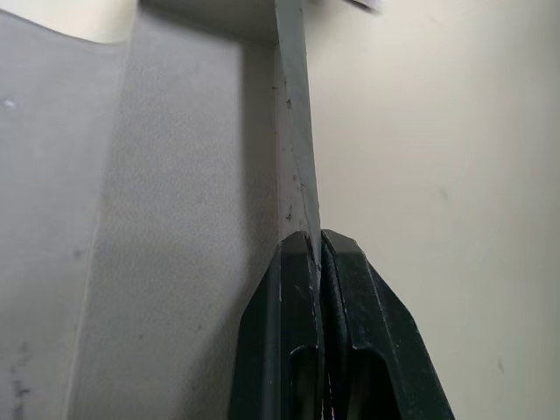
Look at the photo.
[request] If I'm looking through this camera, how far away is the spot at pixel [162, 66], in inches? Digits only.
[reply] 5.0
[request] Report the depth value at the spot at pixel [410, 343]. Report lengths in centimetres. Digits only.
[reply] 6.0
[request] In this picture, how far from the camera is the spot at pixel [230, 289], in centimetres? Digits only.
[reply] 9.6
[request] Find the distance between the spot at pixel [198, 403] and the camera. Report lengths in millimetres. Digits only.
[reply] 82
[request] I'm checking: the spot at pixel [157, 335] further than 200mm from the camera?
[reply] No.
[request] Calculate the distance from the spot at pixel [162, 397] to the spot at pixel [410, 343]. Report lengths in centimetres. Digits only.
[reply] 6.1
